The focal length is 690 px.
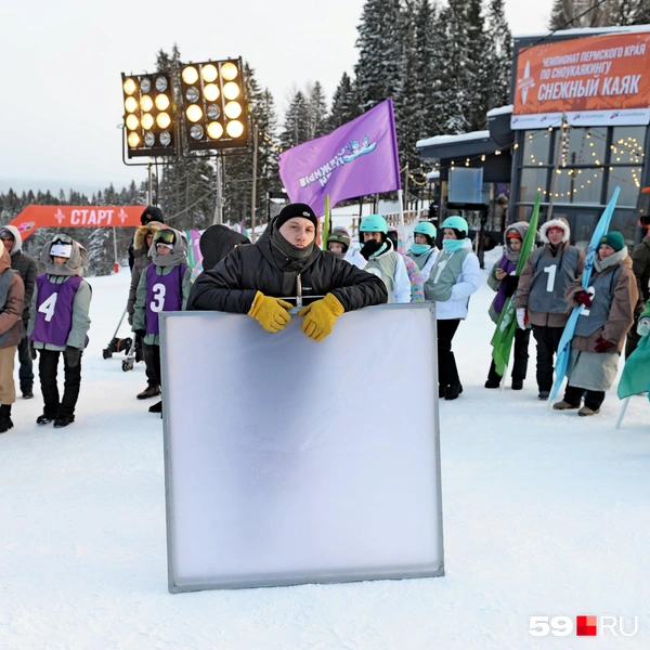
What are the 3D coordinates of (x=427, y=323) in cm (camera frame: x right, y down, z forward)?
(43, -1, 290)

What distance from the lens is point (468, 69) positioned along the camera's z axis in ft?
177

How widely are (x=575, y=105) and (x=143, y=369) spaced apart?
55.6 ft

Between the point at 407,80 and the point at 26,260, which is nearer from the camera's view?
the point at 26,260

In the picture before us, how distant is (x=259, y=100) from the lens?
60219 mm

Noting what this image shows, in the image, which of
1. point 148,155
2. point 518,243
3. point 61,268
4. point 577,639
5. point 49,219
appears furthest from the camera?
point 49,219

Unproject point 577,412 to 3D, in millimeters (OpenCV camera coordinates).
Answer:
(2352, 811, 6391)

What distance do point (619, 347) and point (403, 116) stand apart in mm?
47580

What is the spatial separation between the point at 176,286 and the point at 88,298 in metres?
0.80

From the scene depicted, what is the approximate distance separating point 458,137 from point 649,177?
8.05m

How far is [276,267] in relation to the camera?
3098 millimetres

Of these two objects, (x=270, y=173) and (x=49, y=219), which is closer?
(x=49, y=219)

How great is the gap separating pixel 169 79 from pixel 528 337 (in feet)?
20.0

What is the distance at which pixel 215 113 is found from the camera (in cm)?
948

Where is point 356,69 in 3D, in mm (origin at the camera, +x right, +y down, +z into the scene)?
(2518, -20101, 54156)

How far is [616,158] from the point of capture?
67.6 ft

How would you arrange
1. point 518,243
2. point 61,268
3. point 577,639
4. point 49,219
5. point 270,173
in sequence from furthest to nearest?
point 270,173 → point 49,219 → point 518,243 → point 61,268 → point 577,639

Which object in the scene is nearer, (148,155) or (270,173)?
(148,155)

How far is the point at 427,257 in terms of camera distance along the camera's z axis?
7.40 m

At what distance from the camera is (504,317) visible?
294 inches

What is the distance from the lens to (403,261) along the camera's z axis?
6617mm

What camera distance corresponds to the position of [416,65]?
176 ft

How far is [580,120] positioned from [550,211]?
3833 mm
